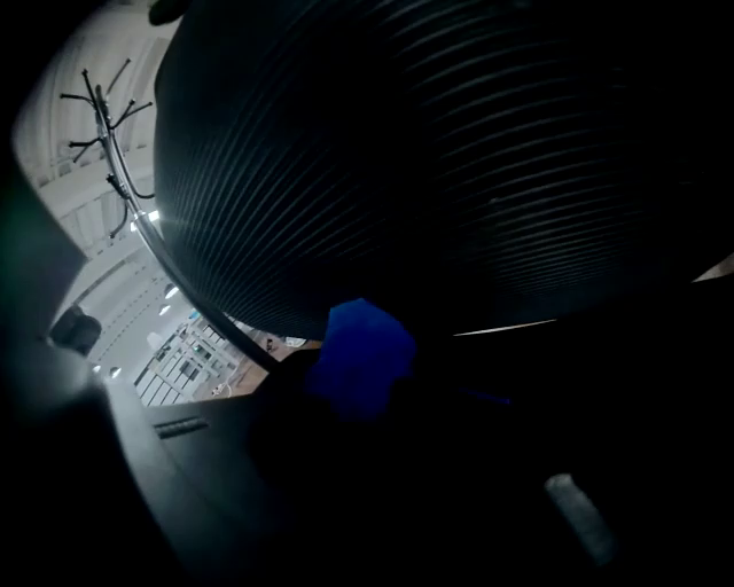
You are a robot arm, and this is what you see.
From the lens, the surface at (244,337) is about 16.6 in away.
